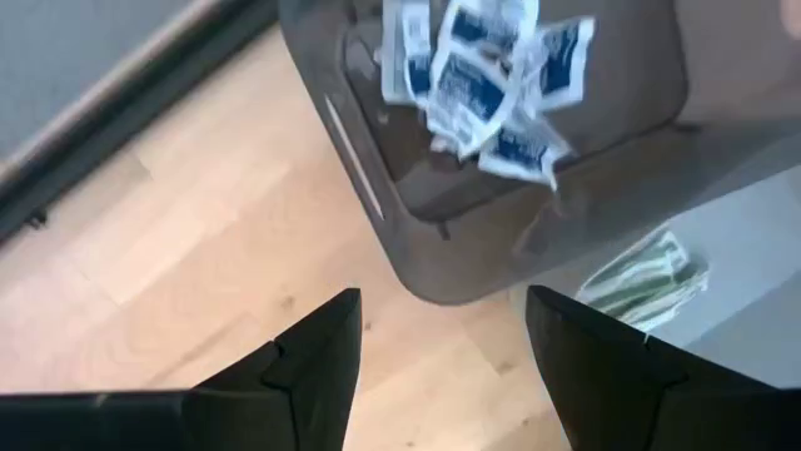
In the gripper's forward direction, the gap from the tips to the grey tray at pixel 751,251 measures 142 mm.
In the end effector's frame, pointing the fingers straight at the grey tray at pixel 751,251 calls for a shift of 213 mm to the right and 46 mm down.
